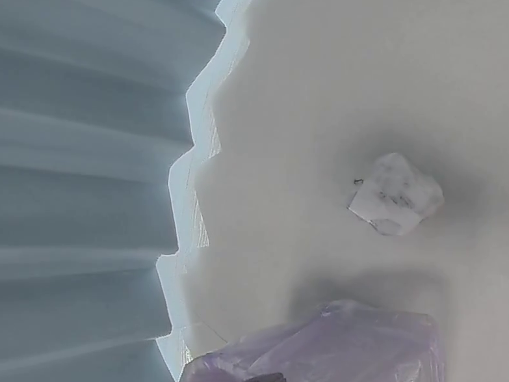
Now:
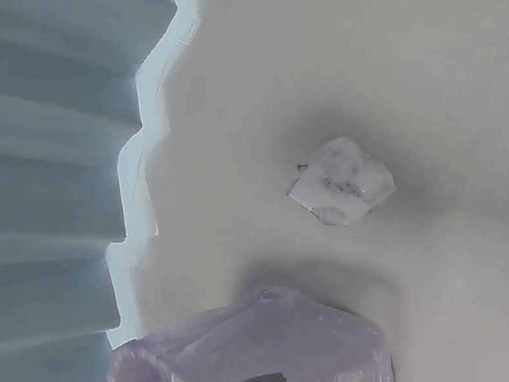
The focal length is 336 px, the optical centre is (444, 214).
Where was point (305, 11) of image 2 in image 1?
[350, 33]
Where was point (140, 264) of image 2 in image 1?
[190, 273]
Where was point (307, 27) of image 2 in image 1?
[353, 48]
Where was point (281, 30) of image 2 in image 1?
[328, 52]
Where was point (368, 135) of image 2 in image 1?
[416, 150]
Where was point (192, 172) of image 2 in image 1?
[246, 185]
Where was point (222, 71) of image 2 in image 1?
[272, 91]
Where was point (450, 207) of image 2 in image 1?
[495, 216]
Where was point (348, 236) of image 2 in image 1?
[399, 244]
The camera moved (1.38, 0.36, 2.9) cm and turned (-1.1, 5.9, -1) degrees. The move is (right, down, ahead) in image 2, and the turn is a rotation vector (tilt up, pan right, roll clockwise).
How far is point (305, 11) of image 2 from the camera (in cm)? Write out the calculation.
Same point in image 1: (350, 33)
Lens distortion: too large to triangulate
Depth ≈ 42.2 cm
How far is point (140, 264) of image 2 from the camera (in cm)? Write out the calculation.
Same point in image 1: (190, 273)
Lens distortion: too large to triangulate
Depth ≈ 54.2 cm
